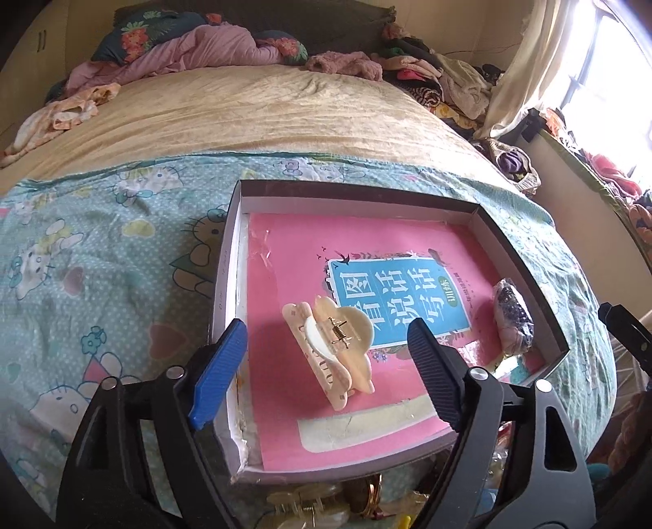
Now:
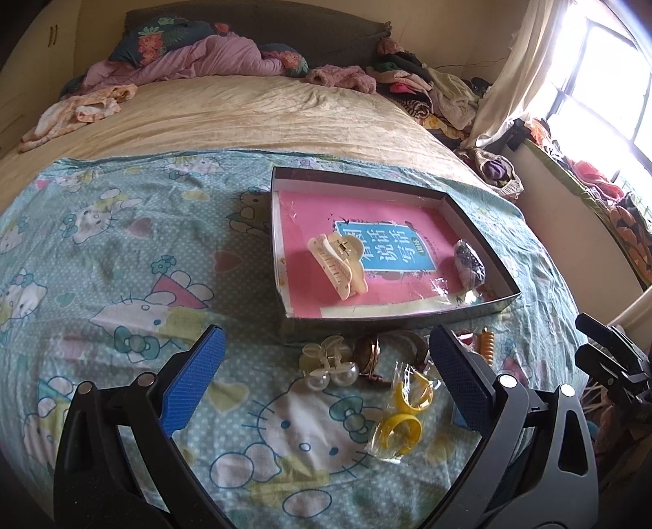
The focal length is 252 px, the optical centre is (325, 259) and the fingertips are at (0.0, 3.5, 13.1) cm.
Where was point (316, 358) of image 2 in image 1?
[288, 508]
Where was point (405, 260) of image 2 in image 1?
[431, 319]
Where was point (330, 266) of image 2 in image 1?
[317, 358]
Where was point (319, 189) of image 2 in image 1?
[308, 208]
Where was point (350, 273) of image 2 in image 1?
[348, 378]
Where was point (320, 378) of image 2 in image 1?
out of view
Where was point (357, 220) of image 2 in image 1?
[362, 255]
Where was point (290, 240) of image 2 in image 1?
[257, 301]
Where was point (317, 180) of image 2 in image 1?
[304, 195]
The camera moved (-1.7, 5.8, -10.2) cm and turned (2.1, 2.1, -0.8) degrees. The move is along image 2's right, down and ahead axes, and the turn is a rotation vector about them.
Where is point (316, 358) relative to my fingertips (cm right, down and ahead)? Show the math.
Same point in image 1: (288, 508)
Lens distortion: too large to triangulate
Estimated depth ≈ 17.9 cm
Right of the camera ≈ -0.6 cm
Down from the camera ≈ 7.4 cm
Offset = (right, down, depth) − fingertips = (-0.6, 7.4, 17.9) − (0.0, 3.5, 13.1) = (-0.6, 3.9, 4.8) cm
Would closing now pinch that exact spot? no
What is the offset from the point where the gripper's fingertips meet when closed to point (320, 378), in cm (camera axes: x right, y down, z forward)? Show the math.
Same point in image 1: out of view, so can't triangulate
Estimated depth ≈ 16.9 cm
Right of the camera ≈ -0.4 cm
Down from the camera ≈ 8.7 cm
Offset = (right, down, depth) − fingertips = (-0.4, 8.7, 16.9) − (0.0, 3.5, 13.1) = (-0.4, 5.2, 3.8) cm
Would closing now pinch that exact spot? no
